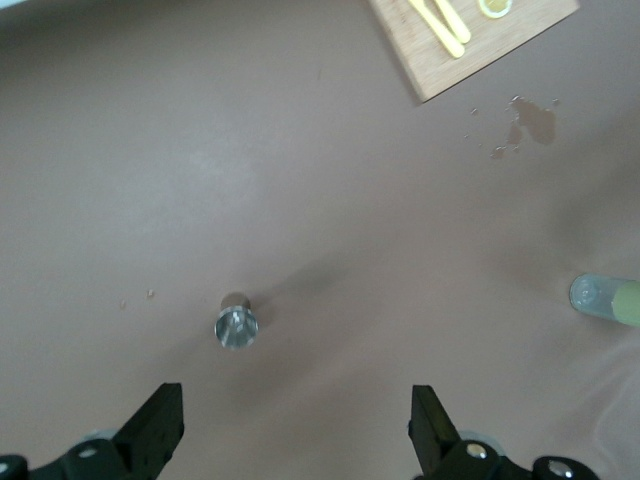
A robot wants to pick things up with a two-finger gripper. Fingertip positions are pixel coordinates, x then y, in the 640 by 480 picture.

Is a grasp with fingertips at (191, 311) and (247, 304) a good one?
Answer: No

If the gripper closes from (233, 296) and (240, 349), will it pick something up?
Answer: Yes

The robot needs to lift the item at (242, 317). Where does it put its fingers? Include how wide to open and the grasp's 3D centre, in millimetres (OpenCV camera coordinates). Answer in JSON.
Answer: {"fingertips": [[208, 326], [263, 320]], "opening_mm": 71, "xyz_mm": [-116, 105, 512]}

